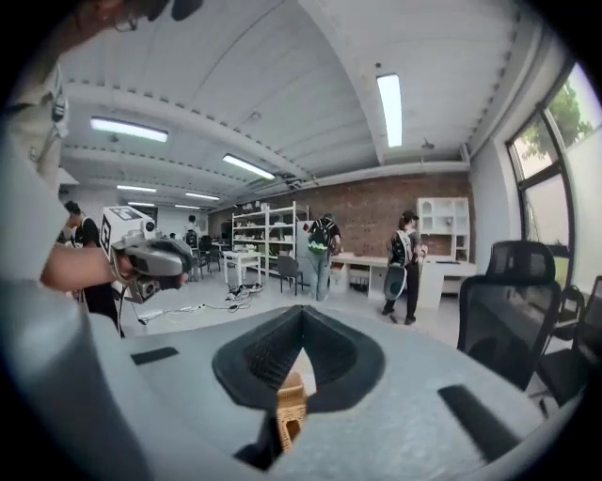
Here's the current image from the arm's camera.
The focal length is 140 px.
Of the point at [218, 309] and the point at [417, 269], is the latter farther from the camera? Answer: no
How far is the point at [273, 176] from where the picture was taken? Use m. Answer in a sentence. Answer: The distance between the camera and the point at [273, 176] comes out to 2.99 meters.
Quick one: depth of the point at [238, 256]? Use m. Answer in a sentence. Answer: From the lens, the point at [238, 256] is about 2.74 meters away.
